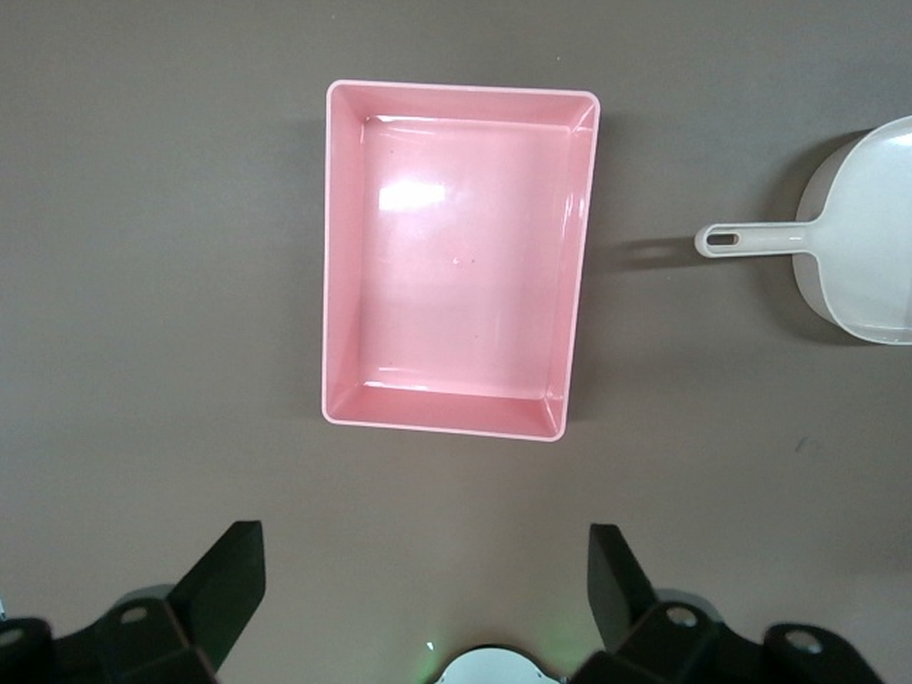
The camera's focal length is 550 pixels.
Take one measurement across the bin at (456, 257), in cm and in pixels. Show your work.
Physical span ≈ 32.5 cm
Opposite edges: (448, 431), (464, 87)
Apparent span = √((464 − 448)² + (431 − 87)²) = 344 px
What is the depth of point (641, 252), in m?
0.599
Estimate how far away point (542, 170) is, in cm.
58.4
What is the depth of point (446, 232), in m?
0.603
